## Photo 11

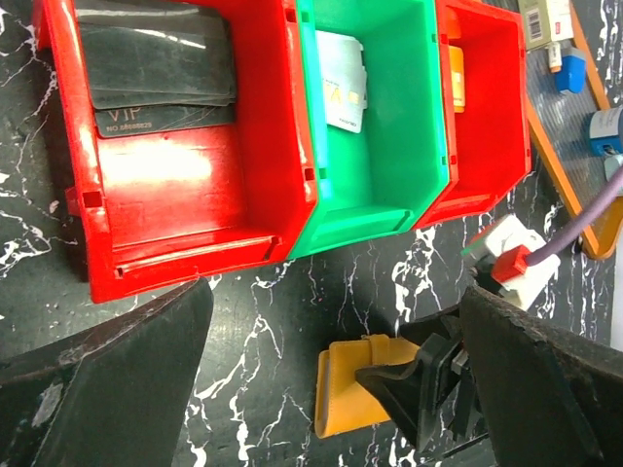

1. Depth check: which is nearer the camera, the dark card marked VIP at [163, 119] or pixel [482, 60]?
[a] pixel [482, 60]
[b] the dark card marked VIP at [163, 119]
b
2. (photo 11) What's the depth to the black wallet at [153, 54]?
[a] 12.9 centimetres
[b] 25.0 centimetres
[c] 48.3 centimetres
b
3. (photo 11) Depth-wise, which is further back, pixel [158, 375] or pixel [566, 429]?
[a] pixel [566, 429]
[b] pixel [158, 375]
b
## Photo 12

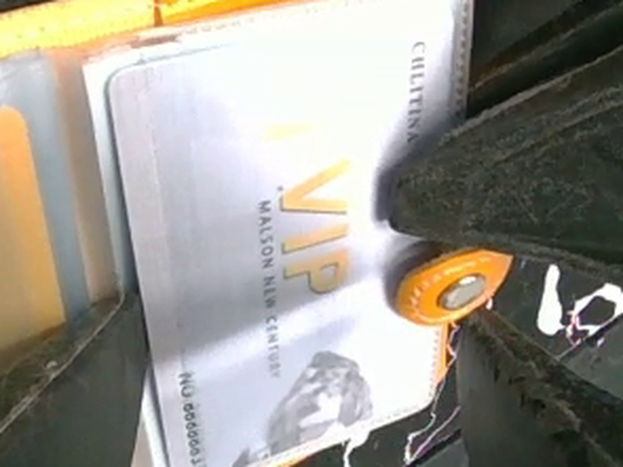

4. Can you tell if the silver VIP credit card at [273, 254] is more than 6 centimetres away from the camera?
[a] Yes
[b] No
a
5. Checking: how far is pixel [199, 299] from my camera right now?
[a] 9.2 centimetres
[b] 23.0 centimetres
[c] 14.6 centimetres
c
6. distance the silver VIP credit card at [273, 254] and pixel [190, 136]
2.8 centimetres
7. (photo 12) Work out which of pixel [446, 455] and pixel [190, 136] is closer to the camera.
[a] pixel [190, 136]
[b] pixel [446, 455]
a
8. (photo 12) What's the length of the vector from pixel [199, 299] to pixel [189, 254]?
0.9 centimetres
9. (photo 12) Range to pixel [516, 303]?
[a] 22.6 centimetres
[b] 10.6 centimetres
a
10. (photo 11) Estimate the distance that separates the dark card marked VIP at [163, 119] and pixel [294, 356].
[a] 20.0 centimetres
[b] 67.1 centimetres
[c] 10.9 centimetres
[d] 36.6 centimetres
a
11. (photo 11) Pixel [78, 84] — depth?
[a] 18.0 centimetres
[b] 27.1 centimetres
a
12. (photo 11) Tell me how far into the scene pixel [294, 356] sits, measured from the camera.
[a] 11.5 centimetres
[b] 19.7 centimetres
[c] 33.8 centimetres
c
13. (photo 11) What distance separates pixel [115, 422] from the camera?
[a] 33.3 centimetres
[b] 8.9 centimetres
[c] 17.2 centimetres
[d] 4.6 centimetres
b
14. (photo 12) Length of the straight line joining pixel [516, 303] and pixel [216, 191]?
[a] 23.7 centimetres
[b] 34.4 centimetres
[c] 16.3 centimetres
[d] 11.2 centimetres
d
